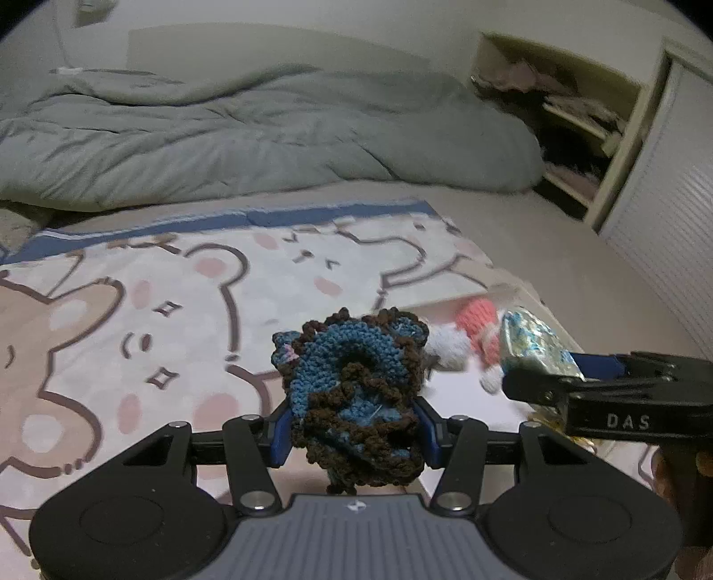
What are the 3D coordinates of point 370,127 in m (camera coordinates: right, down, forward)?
(0.037, -0.505, 0.744)

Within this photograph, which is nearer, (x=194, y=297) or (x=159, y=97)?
(x=194, y=297)

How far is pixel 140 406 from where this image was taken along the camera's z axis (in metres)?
0.27

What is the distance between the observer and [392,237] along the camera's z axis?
574 mm

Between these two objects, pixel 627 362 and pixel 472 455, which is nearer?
pixel 472 455

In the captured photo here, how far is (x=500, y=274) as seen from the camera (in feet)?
1.79

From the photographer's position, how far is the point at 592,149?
0.96 meters

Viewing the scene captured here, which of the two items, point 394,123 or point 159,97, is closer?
point 159,97

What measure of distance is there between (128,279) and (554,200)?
130.8 centimetres

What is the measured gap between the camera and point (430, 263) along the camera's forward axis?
54.2 centimetres

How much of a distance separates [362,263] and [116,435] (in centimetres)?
40.7

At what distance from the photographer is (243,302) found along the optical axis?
39.9 cm

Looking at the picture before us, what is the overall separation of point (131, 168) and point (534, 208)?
112.6cm

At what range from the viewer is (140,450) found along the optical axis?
0.07 meters

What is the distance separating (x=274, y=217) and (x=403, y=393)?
0.51 metres

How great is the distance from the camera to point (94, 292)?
0.34 m

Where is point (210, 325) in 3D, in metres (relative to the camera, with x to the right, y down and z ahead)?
(-0.170, 0.000, 0.362)
